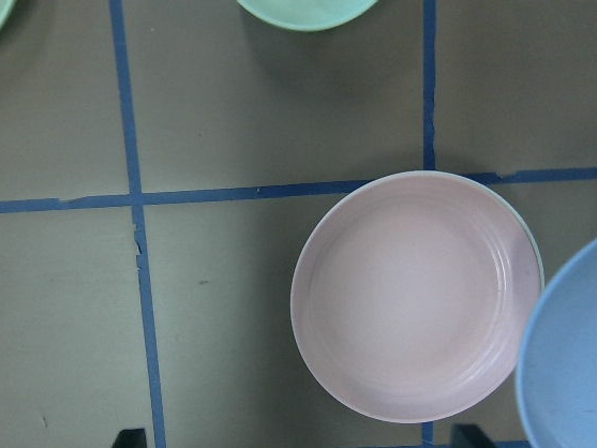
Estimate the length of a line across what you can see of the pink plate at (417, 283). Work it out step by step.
Physical span: about 20.8 cm
Edges: (369, 416), (455, 175)
Span in pixels = sqrt((455 - 369)^2 + (416 - 175)^2) = 256 px
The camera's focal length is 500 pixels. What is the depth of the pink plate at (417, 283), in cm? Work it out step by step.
Distance from the camera = focal length * physical span / span in pixels = 500 * 20.8 / 256 = 40.6 cm
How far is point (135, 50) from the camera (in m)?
0.399
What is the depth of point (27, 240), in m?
0.425
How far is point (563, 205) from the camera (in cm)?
41.8
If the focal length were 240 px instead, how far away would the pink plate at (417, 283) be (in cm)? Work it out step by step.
Distance from the camera = focal length * physical span / span in pixels = 240 * 20.8 / 256 = 19.5 cm
